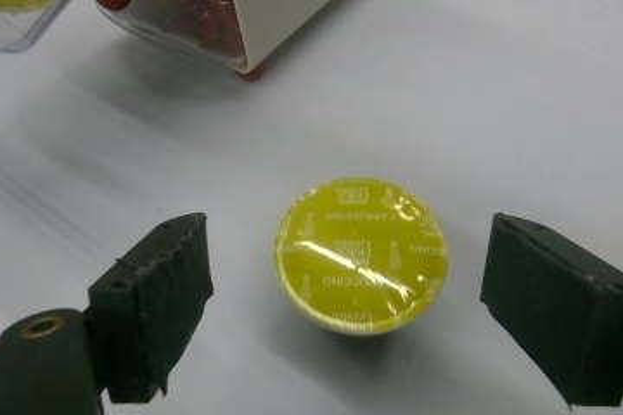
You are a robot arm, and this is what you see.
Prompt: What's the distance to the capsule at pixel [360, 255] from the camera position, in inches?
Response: About 4.9 inches from the camera.

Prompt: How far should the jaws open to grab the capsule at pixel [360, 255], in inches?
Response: About 2.2 inches.

